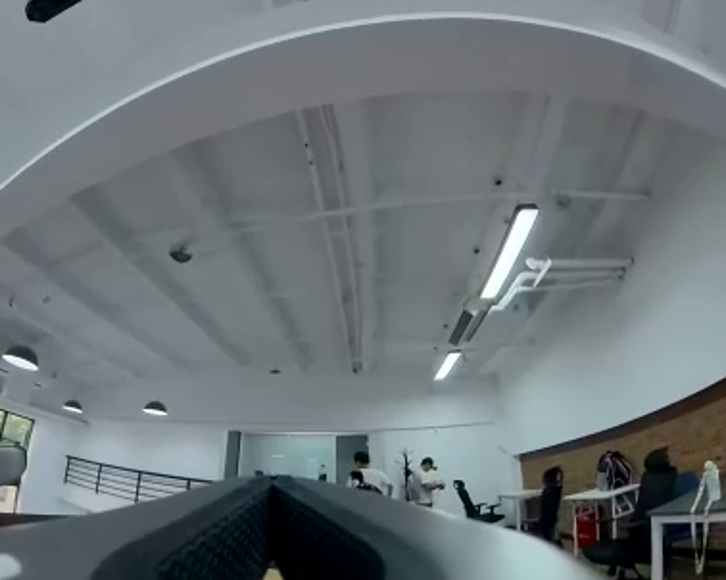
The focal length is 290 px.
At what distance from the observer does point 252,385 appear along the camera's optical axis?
577.8 centimetres

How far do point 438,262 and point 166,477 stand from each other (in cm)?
657.8

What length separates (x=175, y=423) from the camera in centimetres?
506.1

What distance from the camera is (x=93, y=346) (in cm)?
406.0

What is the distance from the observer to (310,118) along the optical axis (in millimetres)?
2022

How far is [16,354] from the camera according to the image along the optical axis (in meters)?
1.707

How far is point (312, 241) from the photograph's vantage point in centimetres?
310.4

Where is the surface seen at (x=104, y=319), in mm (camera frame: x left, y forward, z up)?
(3965, 3295, -344)

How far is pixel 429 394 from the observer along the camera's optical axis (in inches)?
225.42

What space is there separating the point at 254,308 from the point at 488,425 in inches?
193.65

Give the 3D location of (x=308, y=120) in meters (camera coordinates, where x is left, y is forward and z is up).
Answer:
(0.342, 2.033, 1.280)

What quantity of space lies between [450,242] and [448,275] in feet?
1.828

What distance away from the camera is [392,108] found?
2031 millimetres

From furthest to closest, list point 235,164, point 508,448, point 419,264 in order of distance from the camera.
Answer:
point 508,448, point 419,264, point 235,164

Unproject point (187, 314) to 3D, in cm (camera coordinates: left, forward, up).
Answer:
(255.3, 368.7, -30.1)

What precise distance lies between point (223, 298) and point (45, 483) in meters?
7.024

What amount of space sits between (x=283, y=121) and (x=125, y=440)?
7.357m

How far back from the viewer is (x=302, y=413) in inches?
217.66

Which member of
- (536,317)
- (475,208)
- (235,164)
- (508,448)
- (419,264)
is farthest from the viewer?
(508,448)

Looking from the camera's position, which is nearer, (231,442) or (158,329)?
(158,329)

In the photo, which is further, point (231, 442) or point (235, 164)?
point (231, 442)

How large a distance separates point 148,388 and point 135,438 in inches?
51.51

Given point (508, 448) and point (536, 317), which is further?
point (508, 448)
